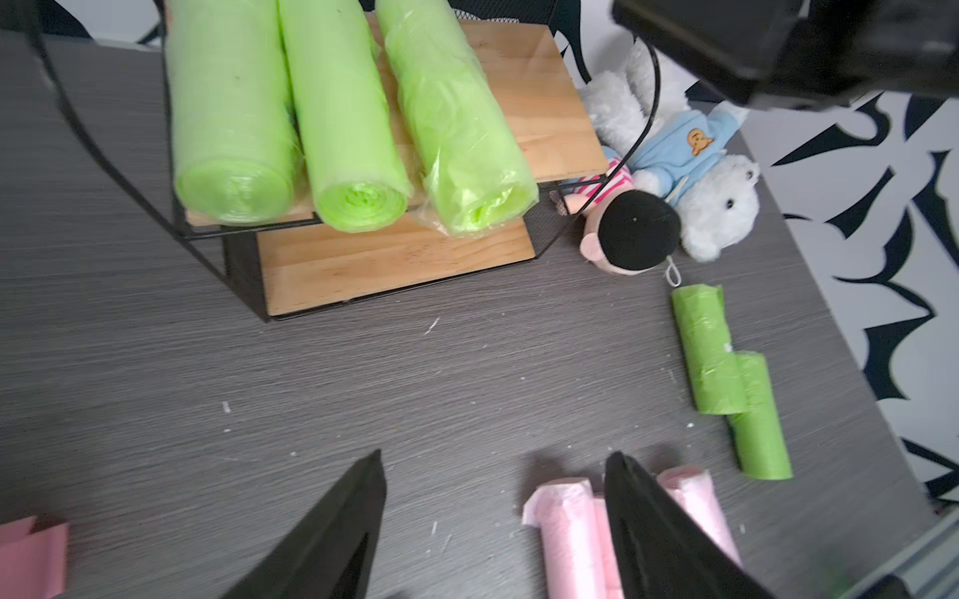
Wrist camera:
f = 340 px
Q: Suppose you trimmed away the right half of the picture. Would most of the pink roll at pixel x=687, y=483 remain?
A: no
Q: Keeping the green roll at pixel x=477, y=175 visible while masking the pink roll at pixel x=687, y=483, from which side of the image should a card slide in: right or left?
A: right
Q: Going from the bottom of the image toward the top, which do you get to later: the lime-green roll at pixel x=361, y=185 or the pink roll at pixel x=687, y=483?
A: the lime-green roll
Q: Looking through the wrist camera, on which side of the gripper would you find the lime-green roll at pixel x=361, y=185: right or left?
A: left
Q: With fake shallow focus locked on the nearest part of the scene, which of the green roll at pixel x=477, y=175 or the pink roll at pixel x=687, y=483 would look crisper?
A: the green roll
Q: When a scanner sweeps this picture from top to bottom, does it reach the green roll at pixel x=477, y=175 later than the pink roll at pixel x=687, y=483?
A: no
